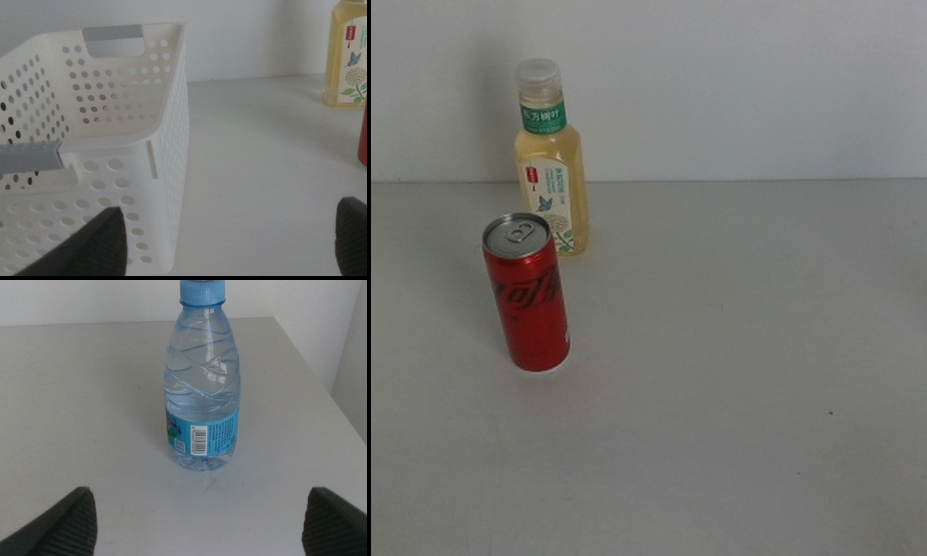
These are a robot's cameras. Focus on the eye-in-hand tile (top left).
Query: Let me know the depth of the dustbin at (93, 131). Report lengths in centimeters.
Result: 48.1 centimeters
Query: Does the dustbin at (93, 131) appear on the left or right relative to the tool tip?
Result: left
